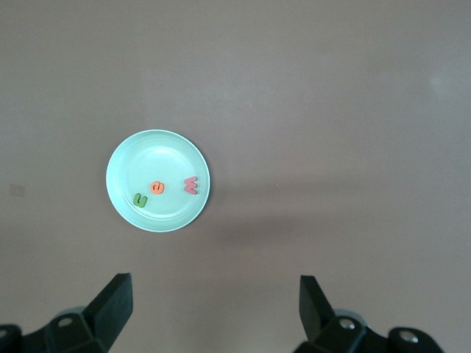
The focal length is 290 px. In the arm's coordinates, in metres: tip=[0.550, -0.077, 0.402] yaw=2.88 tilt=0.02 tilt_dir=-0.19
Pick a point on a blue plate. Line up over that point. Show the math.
Blue plate: at (157, 172)
Where the gripper would land: (234, 183)
Offset right in the image: about -0.151 m
Offset up in the image: about 0.025 m
Image right, in the arm's axes = (cos(yaw), sin(yaw)) = (cos(2.88), sin(2.88)) = (-0.966, 0.259)
Image up, in the arm's axes = (-sin(yaw), cos(yaw)) = (-0.259, -0.966)
Move = offset right * image right + offset up * image up = -0.151 * (-0.966, 0.259) + 0.025 * (-0.259, -0.966) = (0.139, -0.063) m
Target = tip + move = (0.550, -0.077) + (0.139, -0.063) = (0.689, -0.140) m
Length of the move = sqrt(0.139^2 + (-0.063)^2) = 0.153 m
Lined up before moving (within 0.02 m)? 0.153 >= 0.02, so no
